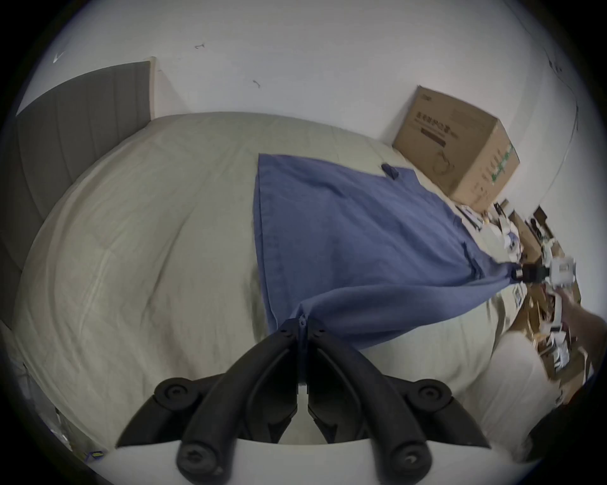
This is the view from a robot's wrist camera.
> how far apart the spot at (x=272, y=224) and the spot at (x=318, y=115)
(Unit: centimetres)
91.9
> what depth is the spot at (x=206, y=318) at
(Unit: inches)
5.9
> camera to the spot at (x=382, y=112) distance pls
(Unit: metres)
0.849
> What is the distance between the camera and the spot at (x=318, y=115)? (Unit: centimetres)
84.1
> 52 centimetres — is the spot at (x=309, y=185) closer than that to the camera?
yes
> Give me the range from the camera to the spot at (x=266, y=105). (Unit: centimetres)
75.0
